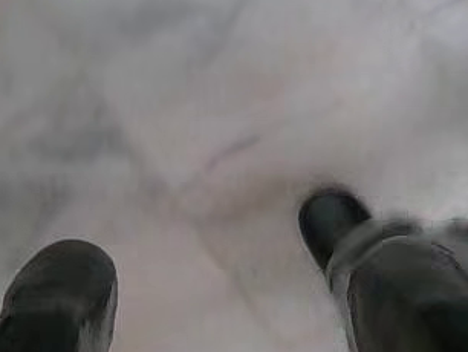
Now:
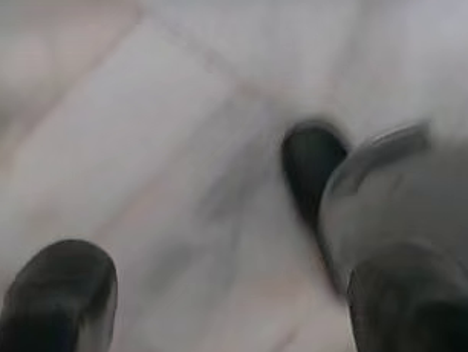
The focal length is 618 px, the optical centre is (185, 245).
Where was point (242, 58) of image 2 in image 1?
out of view
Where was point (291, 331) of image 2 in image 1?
[253, 133]
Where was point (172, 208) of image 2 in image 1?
out of view
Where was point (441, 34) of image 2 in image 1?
out of view
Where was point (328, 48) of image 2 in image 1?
out of view
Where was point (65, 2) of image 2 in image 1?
out of view
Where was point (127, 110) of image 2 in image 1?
out of view
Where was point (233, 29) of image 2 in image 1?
out of view
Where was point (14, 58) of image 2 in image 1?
out of view
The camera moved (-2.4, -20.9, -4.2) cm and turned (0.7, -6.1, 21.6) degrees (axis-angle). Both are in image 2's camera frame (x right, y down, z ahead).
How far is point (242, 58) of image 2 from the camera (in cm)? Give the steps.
Match in image 1: out of view, so can't triangulate
Depth ≈ 55.7 cm
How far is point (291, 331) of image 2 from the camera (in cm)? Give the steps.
Match in image 1: (253, 133)
Lens distortion: small
With the camera's turn undone = (253, 133) rotated by (-0.7, 6.1, -21.6) degrees = (273, 109)
Disparity in y = 109 - 331 = -222 px
Pixels from centre = 109 - 245 = -136 px
Depth = (focal length · move down - pixels from centre · move ahead) / disparity = (618 · (-20.9) - (-136) · (-4.2)) / (-222) = (-12916.2 - 571.2) / (-222) = -13487.4 / (-222) = 60.8 cm
